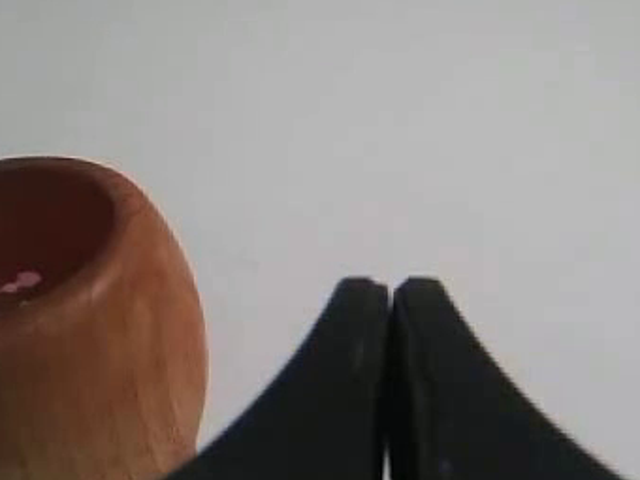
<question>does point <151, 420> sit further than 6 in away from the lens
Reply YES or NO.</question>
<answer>YES</answer>
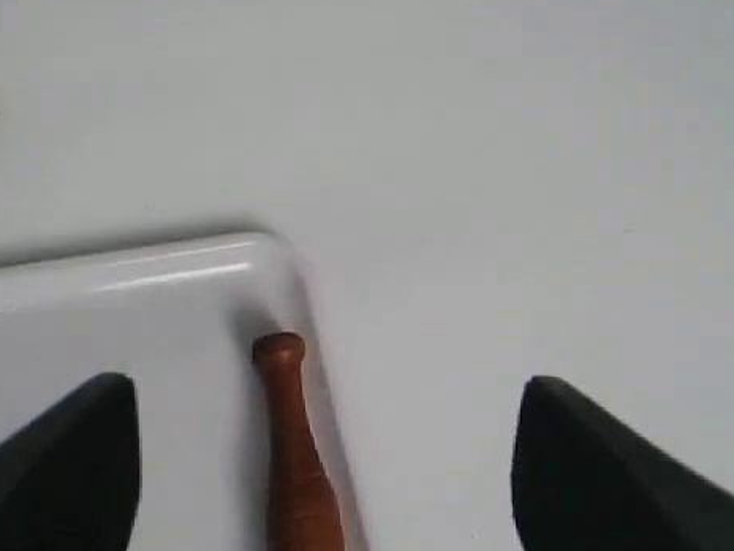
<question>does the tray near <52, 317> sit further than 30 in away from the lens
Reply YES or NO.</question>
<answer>NO</answer>
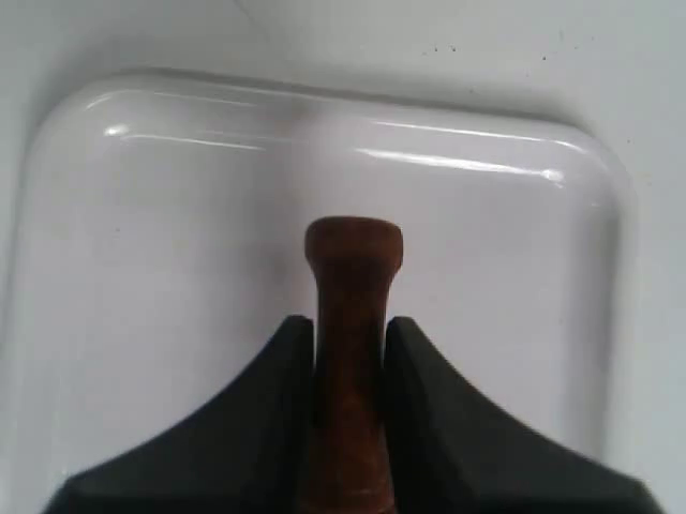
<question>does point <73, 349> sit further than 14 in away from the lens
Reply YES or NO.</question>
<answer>NO</answer>
